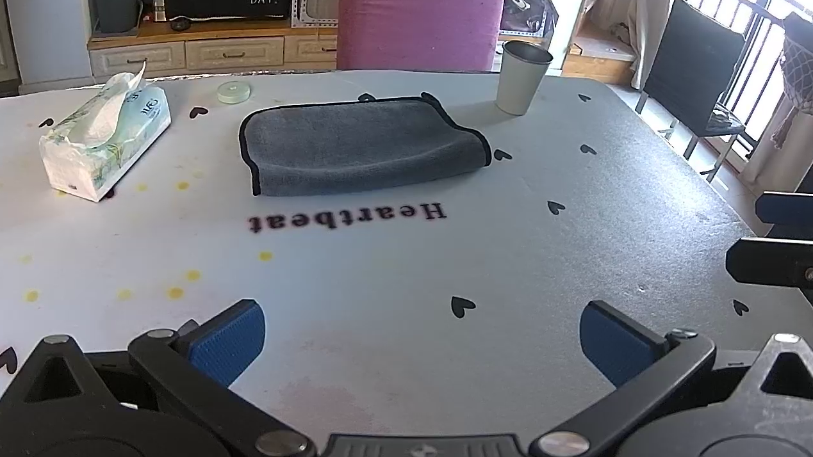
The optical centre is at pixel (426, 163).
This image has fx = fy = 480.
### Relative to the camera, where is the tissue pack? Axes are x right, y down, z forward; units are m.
[-0.361, -0.048, 0.429]

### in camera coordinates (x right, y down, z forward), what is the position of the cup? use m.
[0.154, -0.196, 0.687]

